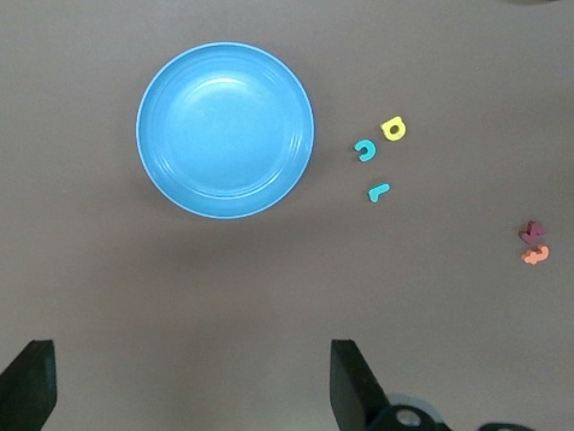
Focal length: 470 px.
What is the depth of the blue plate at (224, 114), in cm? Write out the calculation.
Real size ≈ 19.7 cm
Opposite edges: (162, 192), (286, 68)
Size in the image = √((286 − 162)² + (192 − 68)²) = 175 px
Depth = focal length × real size / size in the image = 470 × 19.7 / 175 = 52.9 cm
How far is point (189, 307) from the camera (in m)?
0.594
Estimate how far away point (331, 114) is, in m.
0.542
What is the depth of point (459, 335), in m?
0.607
